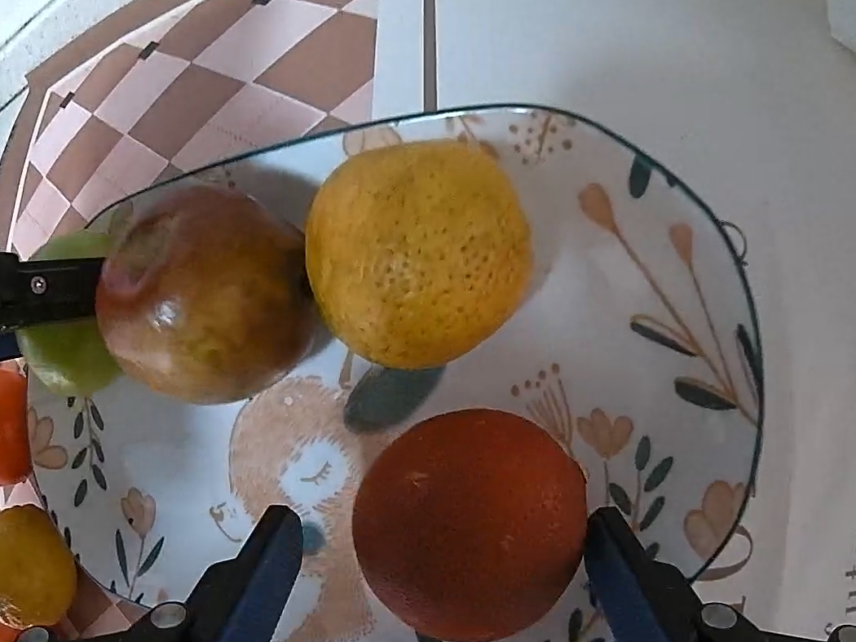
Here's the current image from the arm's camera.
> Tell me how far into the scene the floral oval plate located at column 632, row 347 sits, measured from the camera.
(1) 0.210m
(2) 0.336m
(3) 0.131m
3
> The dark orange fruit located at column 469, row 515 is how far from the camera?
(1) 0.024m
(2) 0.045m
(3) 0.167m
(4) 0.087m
4
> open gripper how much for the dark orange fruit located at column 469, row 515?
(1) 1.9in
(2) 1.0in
1
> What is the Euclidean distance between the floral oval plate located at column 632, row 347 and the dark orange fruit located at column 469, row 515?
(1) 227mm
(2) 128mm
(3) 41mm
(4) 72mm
4
